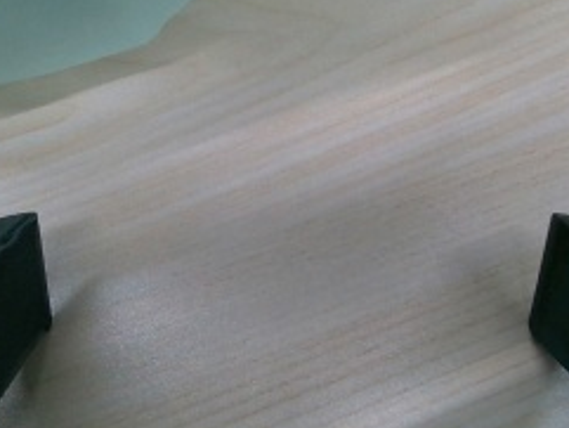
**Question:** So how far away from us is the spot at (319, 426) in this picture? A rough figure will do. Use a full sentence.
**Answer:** The estimated depth of the spot at (319, 426) from the camera is 9 centimeters.

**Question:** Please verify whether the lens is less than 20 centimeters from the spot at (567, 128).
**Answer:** yes

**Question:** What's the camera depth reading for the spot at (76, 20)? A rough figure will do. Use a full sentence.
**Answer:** The camera is separated from the spot at (76, 20) by 13 centimeters.

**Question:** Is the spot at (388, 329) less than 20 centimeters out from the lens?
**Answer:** yes

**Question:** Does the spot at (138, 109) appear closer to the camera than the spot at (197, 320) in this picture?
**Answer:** no

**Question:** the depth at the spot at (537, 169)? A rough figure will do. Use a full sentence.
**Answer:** The spot at (537, 169) appears at a camera distance of 12 centimeters.

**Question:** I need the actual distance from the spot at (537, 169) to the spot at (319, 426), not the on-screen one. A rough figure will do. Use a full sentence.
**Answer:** A straight line from the spot at (537, 169) to the spot at (319, 426) would be 7 centimeters long.

